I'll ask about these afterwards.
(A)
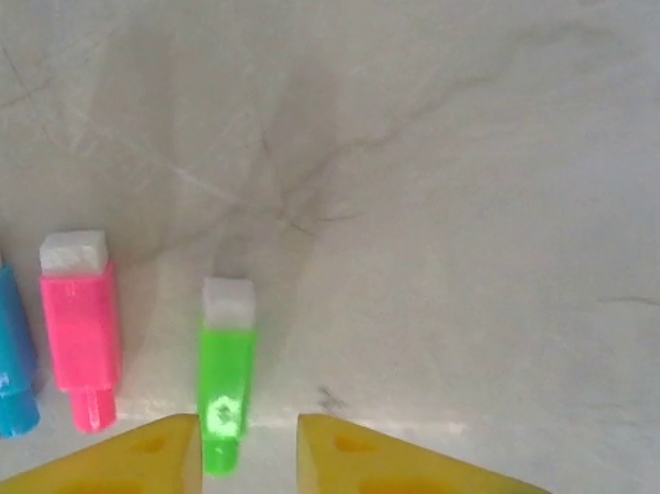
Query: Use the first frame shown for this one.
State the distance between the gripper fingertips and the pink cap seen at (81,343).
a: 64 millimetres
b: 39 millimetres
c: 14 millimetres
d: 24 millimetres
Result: b
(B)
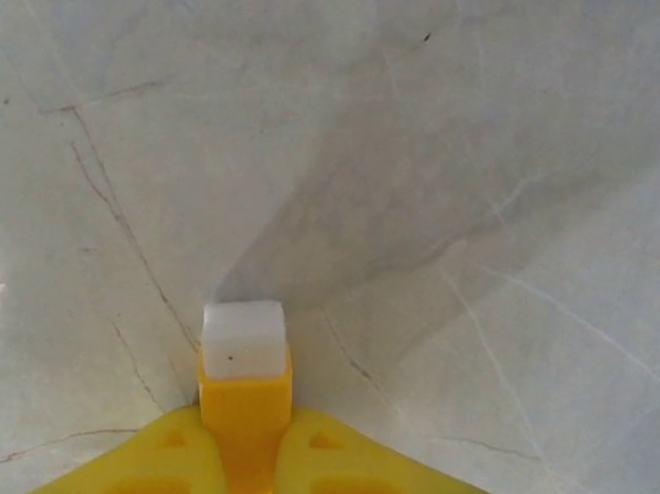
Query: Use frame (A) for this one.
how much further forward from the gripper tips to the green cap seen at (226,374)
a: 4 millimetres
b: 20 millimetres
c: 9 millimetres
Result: b
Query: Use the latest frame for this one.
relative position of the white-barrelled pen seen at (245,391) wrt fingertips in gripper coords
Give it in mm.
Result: left 1 millimetre, up 16 millimetres and back 5 millimetres
